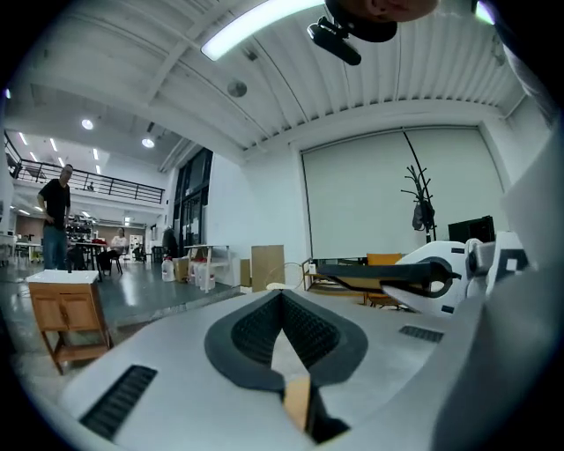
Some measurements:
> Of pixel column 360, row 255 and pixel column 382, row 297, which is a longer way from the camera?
pixel column 360, row 255
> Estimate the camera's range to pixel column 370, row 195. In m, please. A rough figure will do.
1.7m
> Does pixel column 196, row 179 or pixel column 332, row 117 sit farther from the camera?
pixel column 196, row 179
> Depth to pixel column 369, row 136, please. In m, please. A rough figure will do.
1.7m
